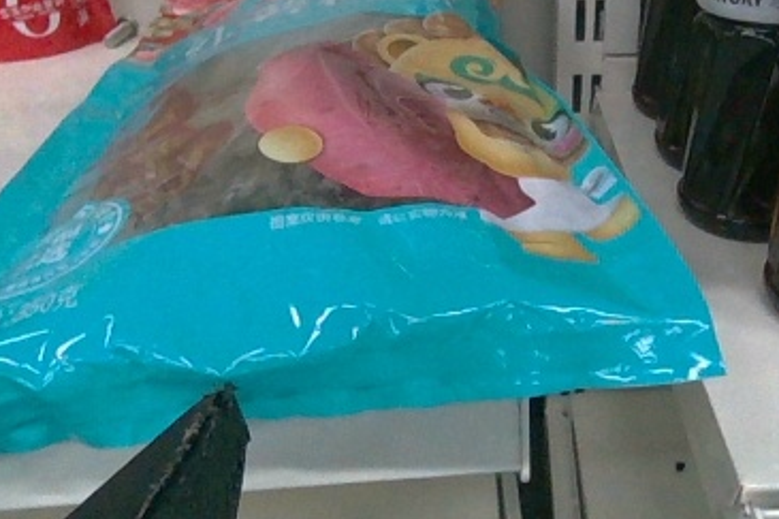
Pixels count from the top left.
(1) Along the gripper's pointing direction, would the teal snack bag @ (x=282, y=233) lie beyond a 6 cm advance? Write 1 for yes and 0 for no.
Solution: 1
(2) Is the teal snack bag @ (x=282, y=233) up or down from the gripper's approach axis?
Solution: down
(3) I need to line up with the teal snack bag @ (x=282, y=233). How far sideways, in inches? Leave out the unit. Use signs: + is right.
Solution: -2.7
